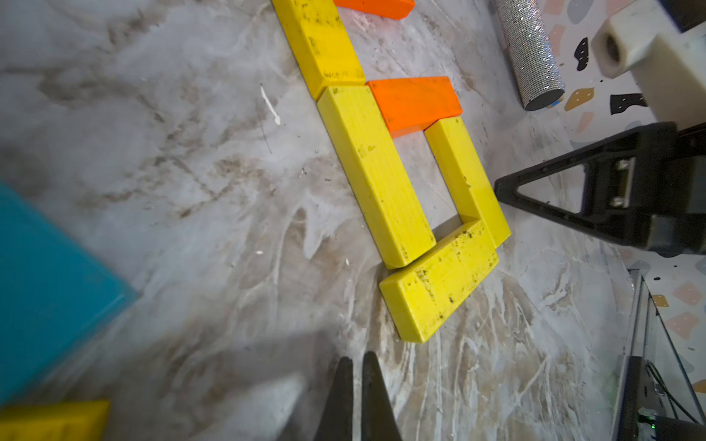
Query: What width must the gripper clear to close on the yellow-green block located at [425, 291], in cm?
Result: 3.1
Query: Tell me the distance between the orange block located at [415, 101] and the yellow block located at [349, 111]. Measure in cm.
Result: 5.7
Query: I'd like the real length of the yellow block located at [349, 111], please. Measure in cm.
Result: 8.7
